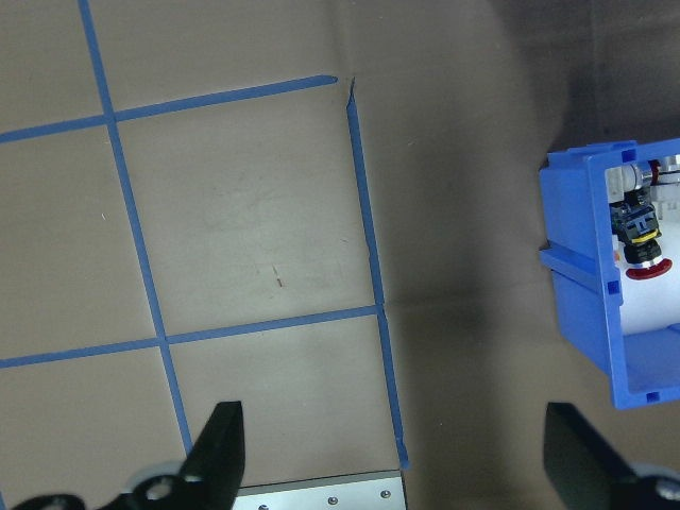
Can you tell how far pixel column 14, row 133 is from the camera? I need it in millimeters. Just the number. Answer: 494
What's the distance from my viewpoint to pixel column 316, row 92? I need it in millimeters. Just the number. Answer: 477
How far back from the lens is pixel column 19, row 402? I need it in millimeters. Just the number. Answer: 553
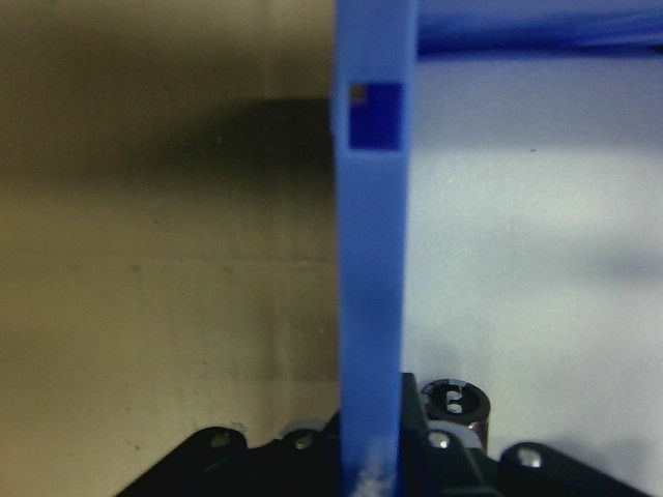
Can you tell how far pixel column 29, row 148 is from the camera? I need it in millimeters. Just the number. Answer: 280
What's the distance from my viewpoint to pixel column 133, row 345? I need it in millimeters. Just the number. Answer: 321
How far back from the lens is pixel column 627, row 413? I need it in millimeters. Just the number. Answer: 321
